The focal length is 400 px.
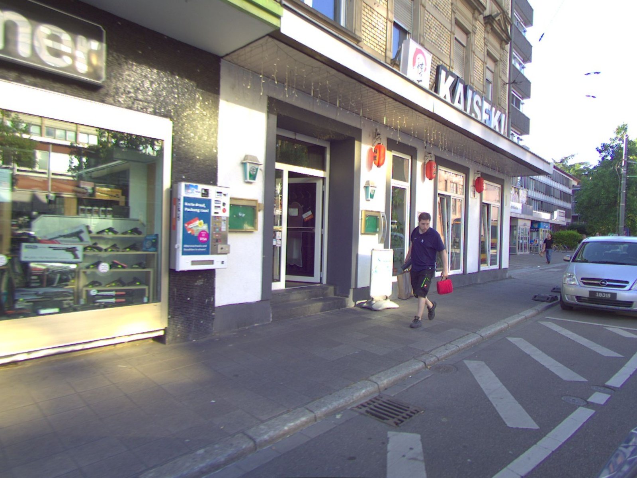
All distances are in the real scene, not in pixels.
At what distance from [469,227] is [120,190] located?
9423mm

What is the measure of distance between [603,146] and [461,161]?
158 feet

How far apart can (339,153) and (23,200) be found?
524cm

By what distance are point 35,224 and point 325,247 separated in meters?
4.84

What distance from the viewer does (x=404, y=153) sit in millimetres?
8912

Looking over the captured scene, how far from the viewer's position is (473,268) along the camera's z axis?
38.9ft

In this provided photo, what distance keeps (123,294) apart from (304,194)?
20.9 ft

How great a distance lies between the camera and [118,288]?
488 centimetres

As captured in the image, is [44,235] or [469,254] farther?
[469,254]

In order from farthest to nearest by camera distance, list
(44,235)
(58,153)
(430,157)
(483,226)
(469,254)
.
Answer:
(483,226)
(469,254)
(430,157)
(58,153)
(44,235)

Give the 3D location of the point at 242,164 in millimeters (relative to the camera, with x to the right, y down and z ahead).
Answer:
(-1108, -1048, 5770)

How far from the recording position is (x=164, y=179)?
4.86 m

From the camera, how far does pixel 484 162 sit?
40.0ft

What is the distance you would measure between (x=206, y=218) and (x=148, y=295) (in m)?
1.18

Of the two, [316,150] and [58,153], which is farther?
[316,150]

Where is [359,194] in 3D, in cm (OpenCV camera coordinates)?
(81, -84, 769)

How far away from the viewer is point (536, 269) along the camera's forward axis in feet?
57.0

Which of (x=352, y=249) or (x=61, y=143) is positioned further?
(x=352, y=249)

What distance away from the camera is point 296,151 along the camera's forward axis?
8.83 metres

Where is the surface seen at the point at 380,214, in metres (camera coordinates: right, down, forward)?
(1.27, -0.49, 8.02)

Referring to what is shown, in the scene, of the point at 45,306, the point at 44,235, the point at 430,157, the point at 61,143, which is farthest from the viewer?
the point at 430,157

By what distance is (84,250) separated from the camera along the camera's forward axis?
479 centimetres

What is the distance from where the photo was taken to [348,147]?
7.69 m
